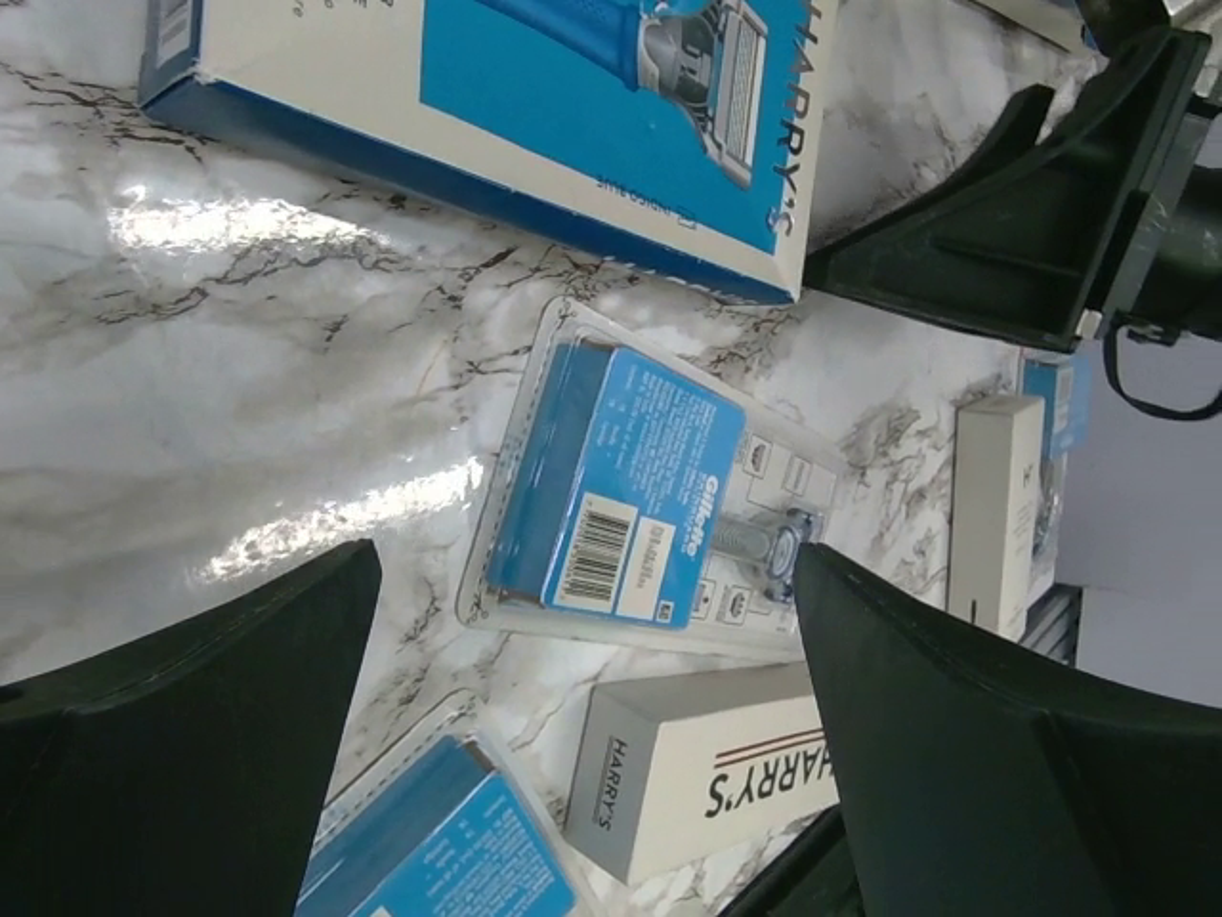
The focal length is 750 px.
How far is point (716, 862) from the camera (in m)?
0.343
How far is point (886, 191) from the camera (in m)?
0.357
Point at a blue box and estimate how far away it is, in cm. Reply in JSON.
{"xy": [642, 132], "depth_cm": 19.6}
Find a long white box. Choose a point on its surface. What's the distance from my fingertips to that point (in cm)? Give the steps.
Where the fingertips would meet: at (584, 562), depth ≈ 14.9 cm
Long white box: at (694, 763), depth ≈ 25.8 cm
Ahead = object depth - fingertip depth = 25.8 - 14.9 = 10.9 cm
Right of the fingertips ≈ 3.3 cm
Down from the fingertips ≈ 8.4 cm
Distance = √(ahead² + right² + down²) = √(10.9² + 3.3² + 8.4²) = 14.2 cm
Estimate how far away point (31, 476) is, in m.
0.144
